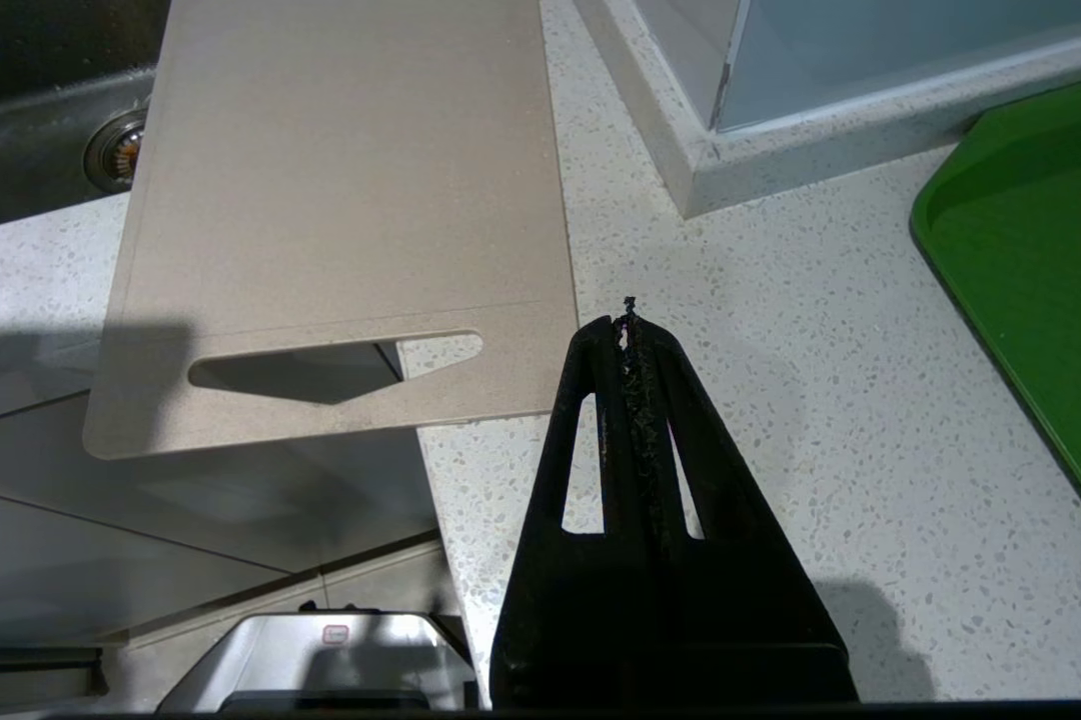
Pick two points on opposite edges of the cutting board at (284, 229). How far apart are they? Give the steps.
True span ≈ 25.8 cm
Endpoints: (125, 229), (565, 229)
Apparent span = 565 − 125 = 440 px
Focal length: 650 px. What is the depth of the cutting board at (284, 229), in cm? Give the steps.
Distance from the camera = focal length × true span ÷ apparent span = 650 × 25.8 ÷ 440 = 38.1 cm
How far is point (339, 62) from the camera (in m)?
0.427
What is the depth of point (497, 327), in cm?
34.8
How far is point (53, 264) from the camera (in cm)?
37.1
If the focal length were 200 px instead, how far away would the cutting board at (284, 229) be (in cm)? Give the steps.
Distance from the camera = focal length × true span ÷ apparent span = 200 × 25.8 ÷ 440 = 11.7 cm
